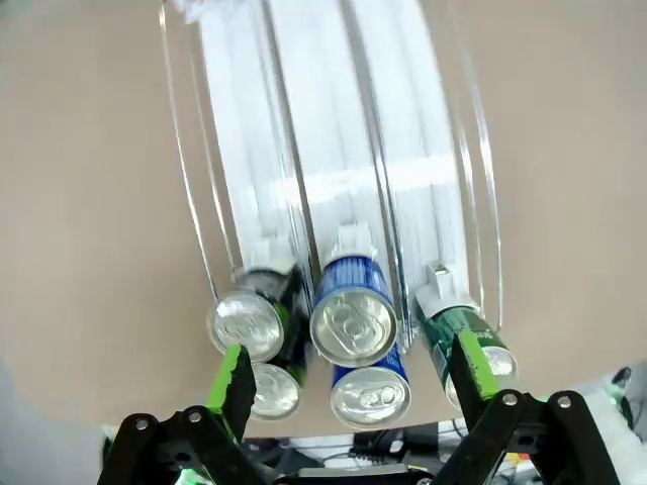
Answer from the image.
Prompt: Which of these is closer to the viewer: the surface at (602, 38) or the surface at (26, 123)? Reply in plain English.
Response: The surface at (602, 38) is closest.

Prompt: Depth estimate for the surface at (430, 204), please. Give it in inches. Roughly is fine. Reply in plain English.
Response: Close to 13 inches.

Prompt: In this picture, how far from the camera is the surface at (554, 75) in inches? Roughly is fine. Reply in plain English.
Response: About 12 inches.

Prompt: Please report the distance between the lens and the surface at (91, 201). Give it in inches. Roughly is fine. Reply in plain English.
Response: About 14 inches from the camera.

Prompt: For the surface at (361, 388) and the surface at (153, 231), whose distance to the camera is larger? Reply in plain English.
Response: Probably the surface at (153, 231).

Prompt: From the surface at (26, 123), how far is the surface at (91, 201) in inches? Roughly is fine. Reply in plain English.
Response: approx 6 inches

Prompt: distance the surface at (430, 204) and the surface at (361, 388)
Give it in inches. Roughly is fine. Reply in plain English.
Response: Close to 7 inches.

